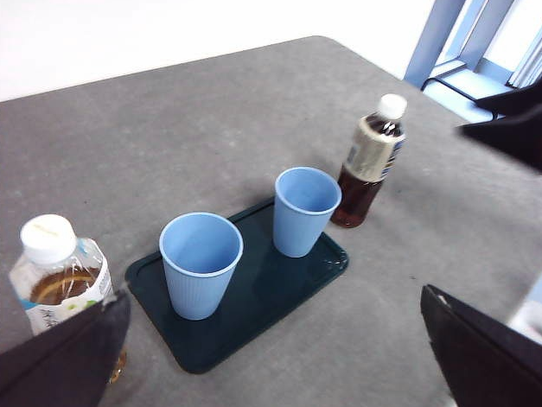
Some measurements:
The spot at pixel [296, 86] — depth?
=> 90.8 centimeters
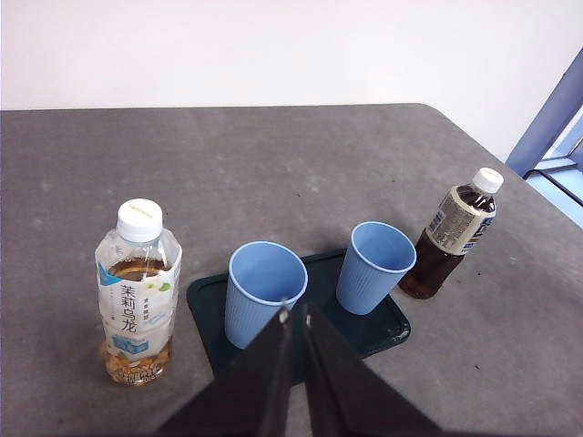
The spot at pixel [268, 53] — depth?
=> 83.1 centimeters
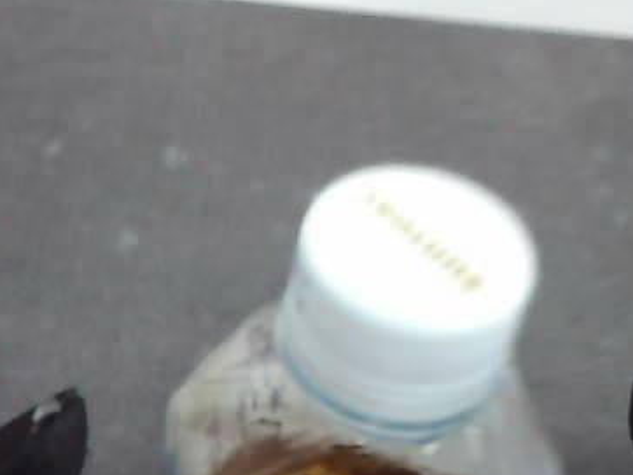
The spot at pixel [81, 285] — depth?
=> 37.8 centimeters
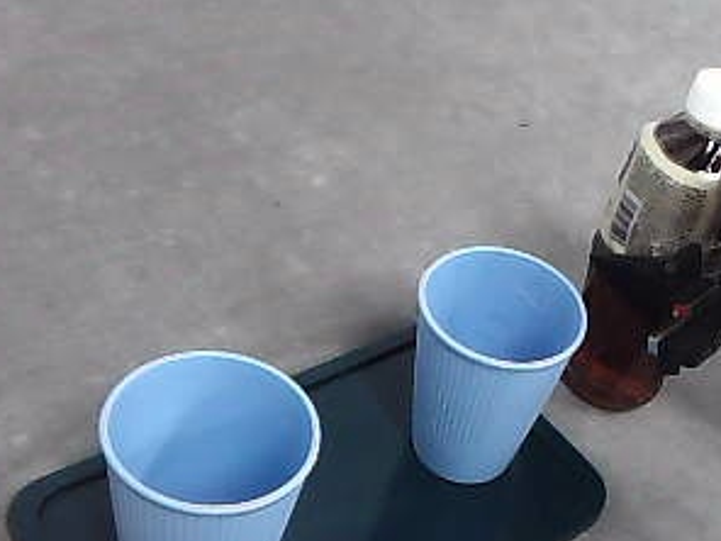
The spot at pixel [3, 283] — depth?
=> 65.5 centimeters
